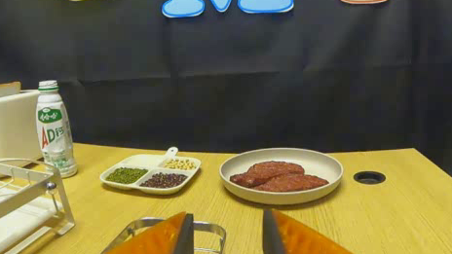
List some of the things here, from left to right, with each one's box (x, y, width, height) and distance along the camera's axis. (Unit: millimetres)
white plastic bottle: [36, 80, 41, 96]; 485 mm
white divided plate: [220, 148, 124, 57]; 523 mm
brown meat patty: [230, 161, 74, 27]; 506 mm
brown meat patty: [256, 173, 72, 20]; 459 mm

